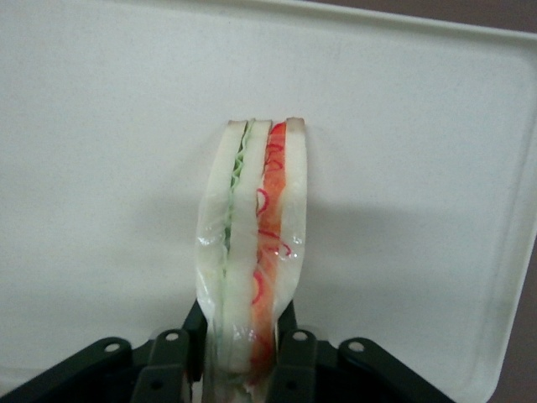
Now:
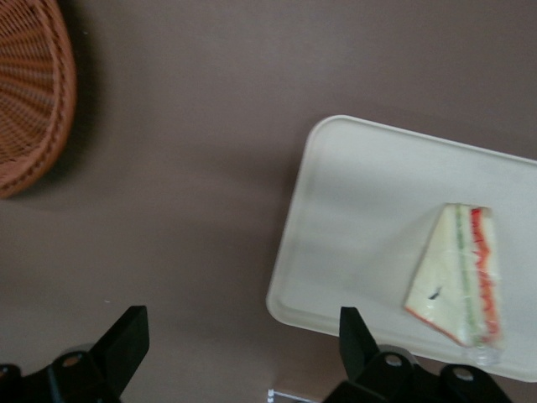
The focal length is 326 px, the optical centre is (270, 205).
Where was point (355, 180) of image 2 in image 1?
[46, 99]
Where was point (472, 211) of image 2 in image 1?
[274, 127]
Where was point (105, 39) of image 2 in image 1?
out of view
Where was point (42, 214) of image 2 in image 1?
out of view
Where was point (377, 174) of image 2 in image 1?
[85, 81]
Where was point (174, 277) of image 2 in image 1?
out of view
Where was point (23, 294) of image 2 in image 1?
out of view
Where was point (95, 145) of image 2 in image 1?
out of view
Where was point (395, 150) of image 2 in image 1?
[103, 30]
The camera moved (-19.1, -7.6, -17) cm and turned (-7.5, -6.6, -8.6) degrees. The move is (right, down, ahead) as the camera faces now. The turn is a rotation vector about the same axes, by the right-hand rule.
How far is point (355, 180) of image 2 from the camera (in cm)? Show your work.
In image 1: (46, 99)
Lens distortion: small
Without the rotation = (46, 99) rotated by (7.5, 6.6, 8.6) degrees = (107, 29)
Disparity in x = 107 - 355 = -248 px
Pixels from centre = 107 - 270 = -163 px
Depth = (focal length · move right - pixels from centre · move ahead) / disparity = (326 · (-19.1) - (-163) · (-17)) / (-248) = (-6226.6 - 2771) / (-248) = -8997.6 / (-248) = 36.3 cm
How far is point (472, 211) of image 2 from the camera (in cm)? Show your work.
In image 1: (274, 127)
Lens distortion: small
Without the rotation = (274, 127) rotated by (7.5, 6.6, 8.6) degrees = (328, 84)
Disparity in x = 328 - 472 = -144 px
Pixels from centre = 328 - 270 = 58 px
Depth = (focal length · move right - pixels from centre · move ahead) / disparity = (326 · (-19.1) - 58 · (-17)) / (-144) = (-6226.6 - (-986)) / (-144) = -5240.6 / (-144) = 36.4 cm
